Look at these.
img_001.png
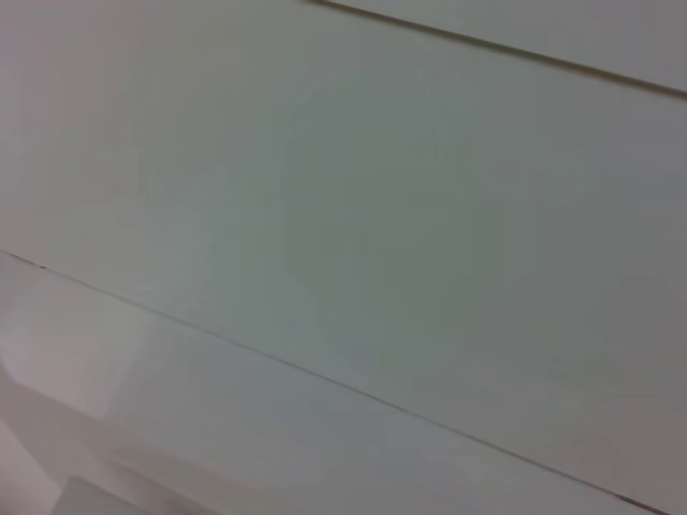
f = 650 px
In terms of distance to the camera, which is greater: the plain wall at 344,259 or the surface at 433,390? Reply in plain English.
It would be the surface at 433,390.

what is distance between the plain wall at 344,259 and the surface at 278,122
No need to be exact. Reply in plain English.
I get 100 millimeters.

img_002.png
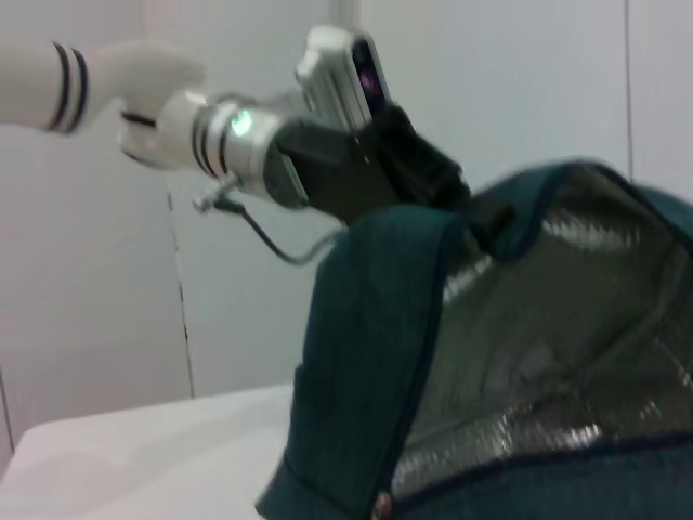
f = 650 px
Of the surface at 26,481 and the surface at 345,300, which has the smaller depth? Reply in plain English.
The surface at 345,300, by the look of it.

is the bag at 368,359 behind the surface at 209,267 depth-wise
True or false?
false

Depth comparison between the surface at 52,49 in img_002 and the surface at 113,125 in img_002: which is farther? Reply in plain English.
The surface at 113,125 in img_002 is further.

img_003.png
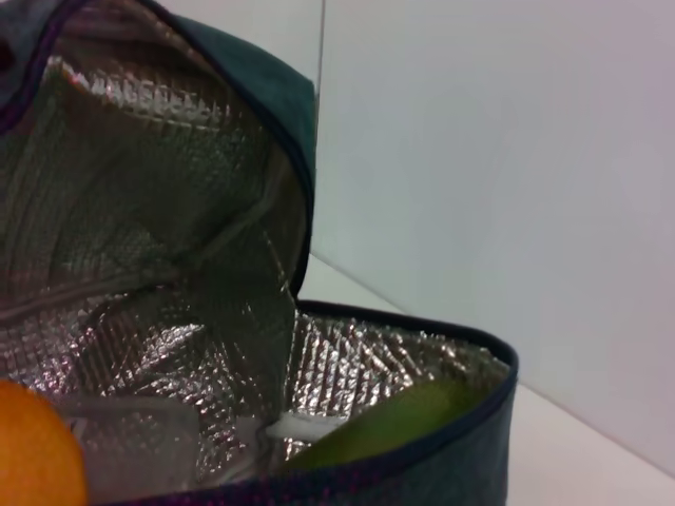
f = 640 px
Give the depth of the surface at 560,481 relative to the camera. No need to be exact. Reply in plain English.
Close to 364 millimeters.

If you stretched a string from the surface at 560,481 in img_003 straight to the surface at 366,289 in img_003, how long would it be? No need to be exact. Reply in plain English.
Straight line: 211 millimeters.

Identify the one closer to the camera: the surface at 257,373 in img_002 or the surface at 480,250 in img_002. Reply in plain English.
the surface at 480,250 in img_002

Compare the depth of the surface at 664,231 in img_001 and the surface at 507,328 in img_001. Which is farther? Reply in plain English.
Probably the surface at 507,328 in img_001.

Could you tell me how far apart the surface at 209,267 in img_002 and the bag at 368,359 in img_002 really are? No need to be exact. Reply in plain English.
About 1271 millimeters, straight-line.

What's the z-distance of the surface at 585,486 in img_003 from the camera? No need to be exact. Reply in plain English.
361 millimeters, roughly.

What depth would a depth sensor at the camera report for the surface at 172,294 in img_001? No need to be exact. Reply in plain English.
Looks like 524 millimeters.

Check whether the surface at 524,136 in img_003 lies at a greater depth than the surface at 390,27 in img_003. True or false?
false

